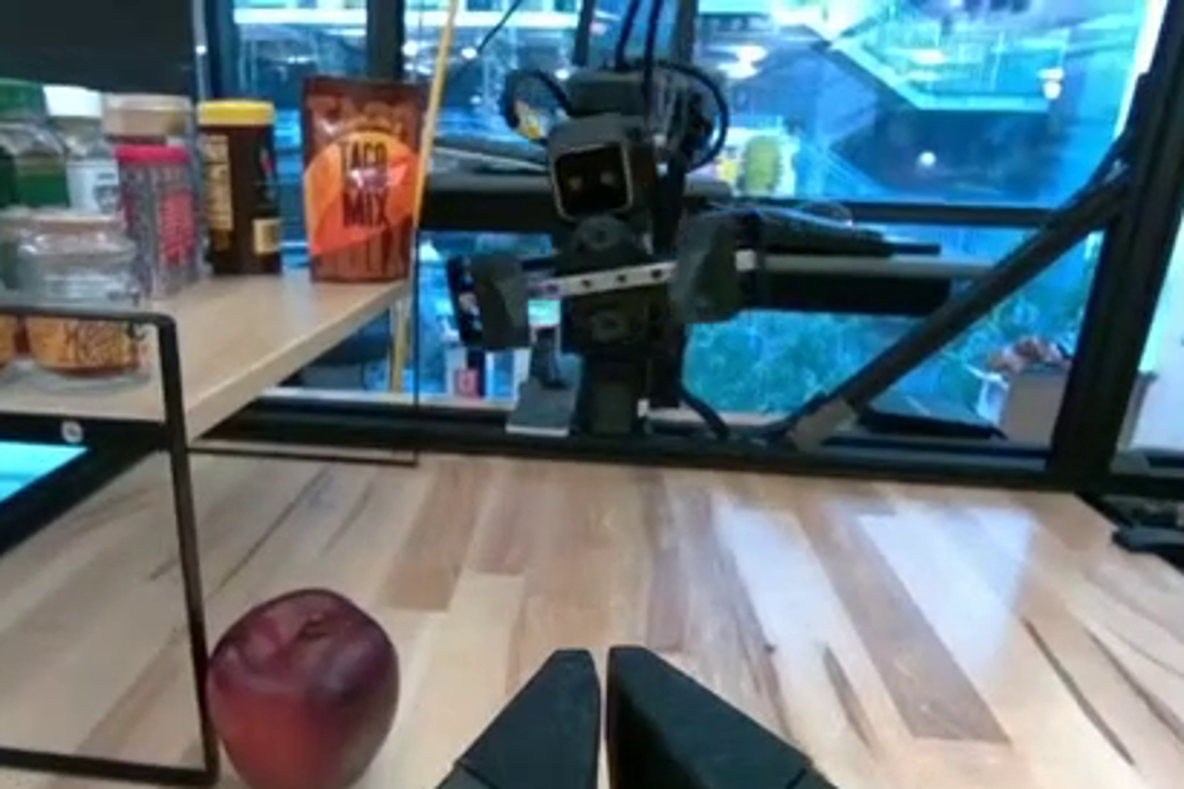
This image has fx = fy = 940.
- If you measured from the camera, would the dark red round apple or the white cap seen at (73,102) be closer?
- The dark red round apple
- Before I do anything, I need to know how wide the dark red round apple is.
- 69 millimetres
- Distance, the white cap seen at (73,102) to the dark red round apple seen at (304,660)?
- 307 millimetres
